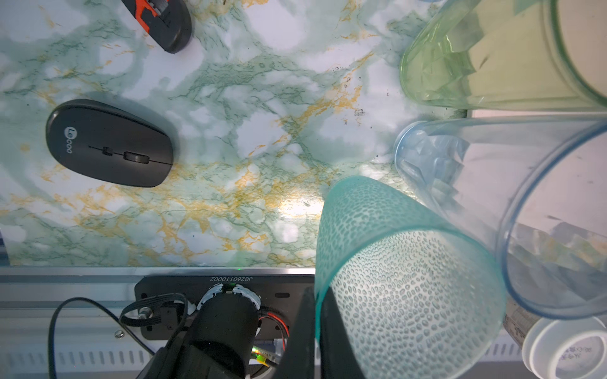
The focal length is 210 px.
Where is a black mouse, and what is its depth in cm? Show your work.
Location: (100, 141)
Endpoints: (96, 178), (121, 110)
Apparent size = √((121 − 96)² + (178 − 110)²) = 72 px
True size ≈ 6.0 cm
Distance = focal length × true size / apparent size = 210 × 6.0 / 72 = 17.5 cm
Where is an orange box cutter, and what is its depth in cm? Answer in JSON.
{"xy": [163, 17], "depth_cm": 16.7}
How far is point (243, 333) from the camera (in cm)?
20.5
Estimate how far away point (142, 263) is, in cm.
22.9
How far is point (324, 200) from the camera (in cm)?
21.2
